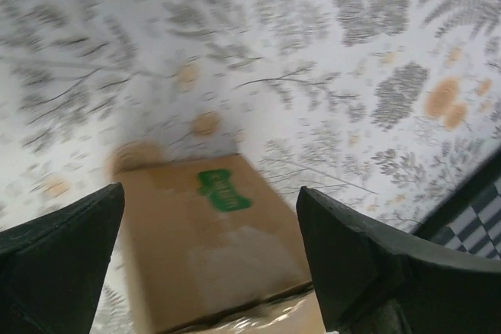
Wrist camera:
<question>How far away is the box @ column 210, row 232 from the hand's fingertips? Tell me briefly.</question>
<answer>Measured from the fingertips, the box @ column 210, row 232 is 29 mm away.</answer>
